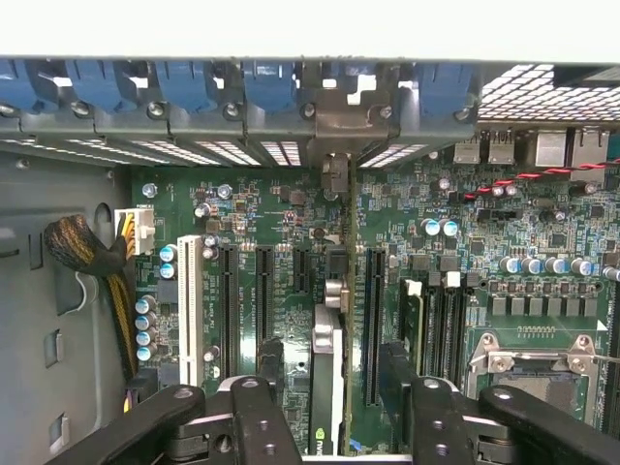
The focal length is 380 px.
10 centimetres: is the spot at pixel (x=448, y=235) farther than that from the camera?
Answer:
yes
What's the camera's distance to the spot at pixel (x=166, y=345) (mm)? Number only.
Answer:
218
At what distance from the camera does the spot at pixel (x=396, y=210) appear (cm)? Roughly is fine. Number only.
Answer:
21
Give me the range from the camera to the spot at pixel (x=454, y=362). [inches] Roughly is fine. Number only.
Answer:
9
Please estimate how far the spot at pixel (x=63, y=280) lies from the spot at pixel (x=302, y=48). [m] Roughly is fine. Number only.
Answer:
0.16
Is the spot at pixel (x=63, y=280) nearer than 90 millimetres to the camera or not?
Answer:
no
